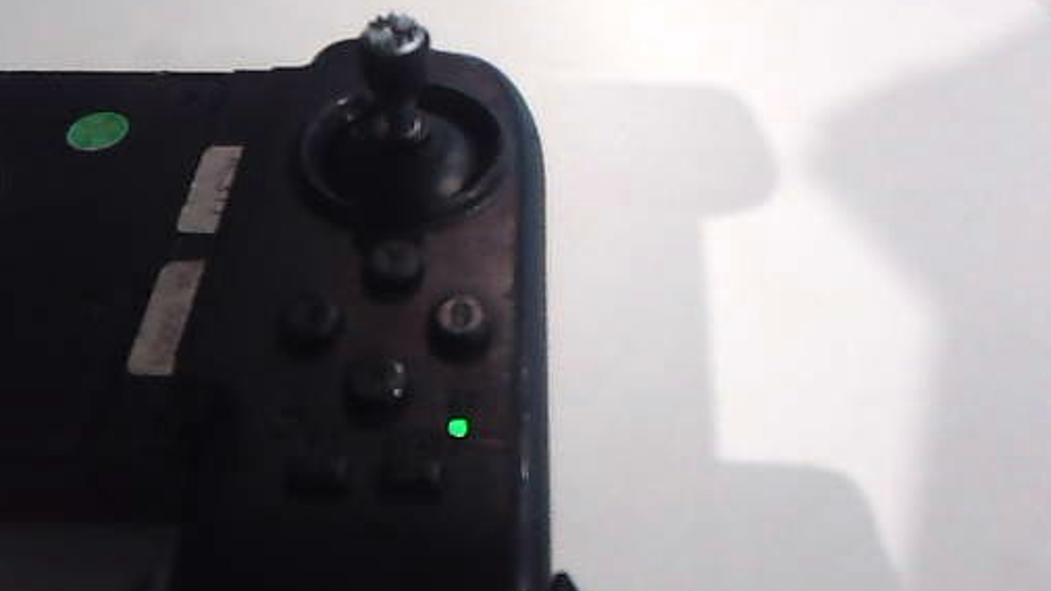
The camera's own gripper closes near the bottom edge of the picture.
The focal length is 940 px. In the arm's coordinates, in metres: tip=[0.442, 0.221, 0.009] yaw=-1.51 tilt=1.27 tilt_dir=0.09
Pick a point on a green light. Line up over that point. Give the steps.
Green light: pixel (458, 429)
Going straight down, the gripper lands at: (354, 588)
Offset right in the image ≈ 0.011 m
Offset up in the image ≈ 0.014 m
Image right, in the arm's axes = (cos(yaw), sin(yaw)) = (cos(-1.51), sin(-1.51)) = (0.061, -0.998)
Image up, in the arm's axes = (-sin(yaw), cos(yaw)) = (0.998, 0.061)
Move = offset right × image right + offset up × image up = 0.011 × (0.061, -0.998) + 0.014 × (0.998, 0.061) = (0.015, -0.010) m
Target = tip + move = (0.442, 0.221) + (0.015, -0.010) = (0.457, 0.211) m
Distance to move = √(0.015² + (-0.010)²) = 0.018 m
Lined up already (within 0.02 m)? 0.018 < 0.02, so yes
